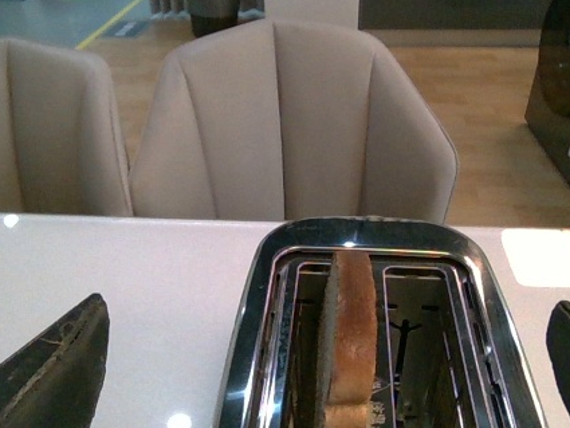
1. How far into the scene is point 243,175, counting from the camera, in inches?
34.4 inches
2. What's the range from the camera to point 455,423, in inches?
11.5 inches
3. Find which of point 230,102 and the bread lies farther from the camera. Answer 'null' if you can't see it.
point 230,102
